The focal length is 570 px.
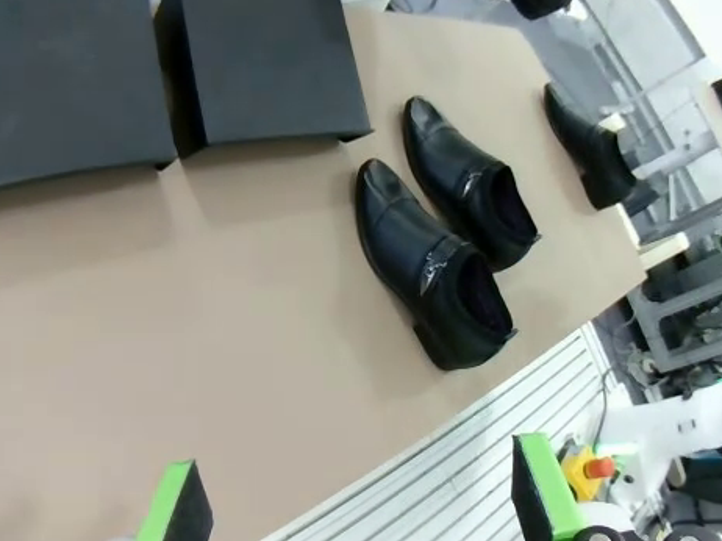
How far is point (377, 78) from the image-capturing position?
2.596 ft

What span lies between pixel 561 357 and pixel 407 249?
1.822 ft

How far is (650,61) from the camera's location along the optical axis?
323.7 cm

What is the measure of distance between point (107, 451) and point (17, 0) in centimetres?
40.3

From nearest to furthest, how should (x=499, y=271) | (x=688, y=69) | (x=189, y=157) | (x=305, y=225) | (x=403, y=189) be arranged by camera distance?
(x=189, y=157) < (x=305, y=225) < (x=403, y=189) < (x=499, y=271) < (x=688, y=69)

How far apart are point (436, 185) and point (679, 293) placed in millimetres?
2276

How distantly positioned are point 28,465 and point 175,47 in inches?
16.95

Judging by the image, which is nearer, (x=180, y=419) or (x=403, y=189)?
(x=180, y=419)

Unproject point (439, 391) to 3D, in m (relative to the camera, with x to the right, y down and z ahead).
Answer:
(0.093, 0.142, 0.653)

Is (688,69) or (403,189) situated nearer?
(403,189)

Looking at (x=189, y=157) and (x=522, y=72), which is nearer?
(x=189, y=157)

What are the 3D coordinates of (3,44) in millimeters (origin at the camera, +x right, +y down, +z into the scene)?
(-303, -197, 391)

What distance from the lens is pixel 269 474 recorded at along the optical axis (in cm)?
49.8

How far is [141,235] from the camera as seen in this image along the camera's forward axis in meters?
0.511

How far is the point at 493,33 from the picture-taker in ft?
3.463

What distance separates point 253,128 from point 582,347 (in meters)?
0.820

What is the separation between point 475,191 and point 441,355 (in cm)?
21.4

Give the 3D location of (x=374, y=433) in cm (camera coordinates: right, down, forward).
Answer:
(1.4, 17.1, 58.0)

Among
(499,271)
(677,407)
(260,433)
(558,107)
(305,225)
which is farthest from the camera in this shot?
(558,107)

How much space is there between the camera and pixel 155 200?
53.1cm

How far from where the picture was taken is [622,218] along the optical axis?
3.604 feet

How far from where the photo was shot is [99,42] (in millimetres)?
448

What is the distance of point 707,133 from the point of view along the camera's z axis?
6.872ft
